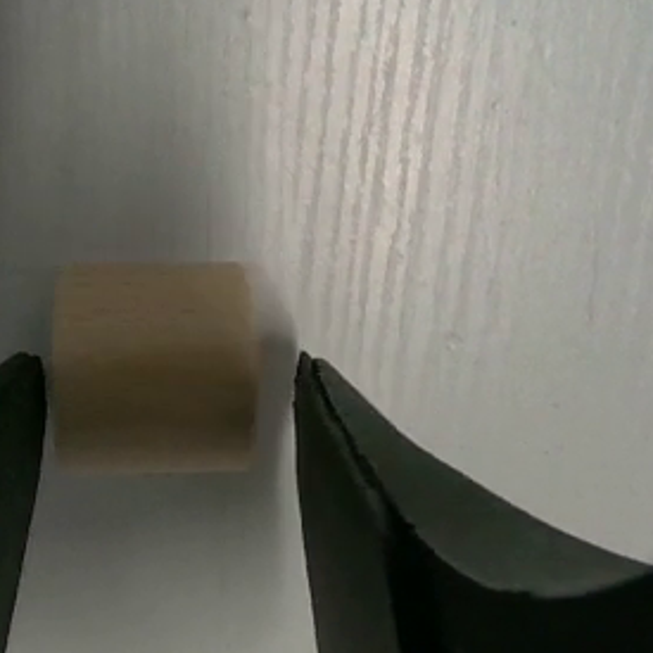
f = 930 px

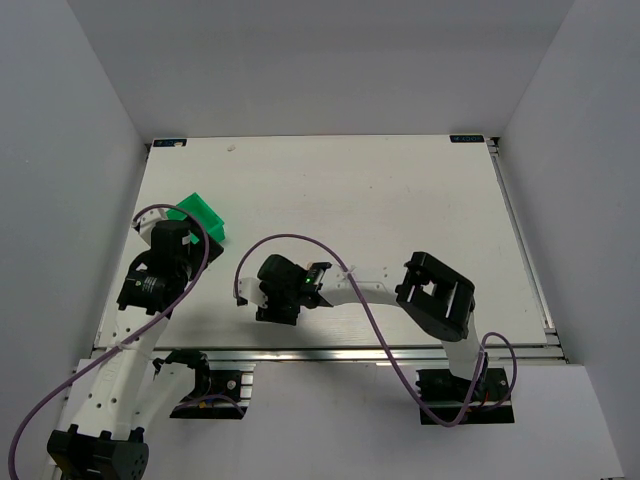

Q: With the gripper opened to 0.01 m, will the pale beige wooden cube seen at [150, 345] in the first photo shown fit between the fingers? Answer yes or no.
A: No
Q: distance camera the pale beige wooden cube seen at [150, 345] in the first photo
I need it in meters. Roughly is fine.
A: Somewhere near 0.13 m.
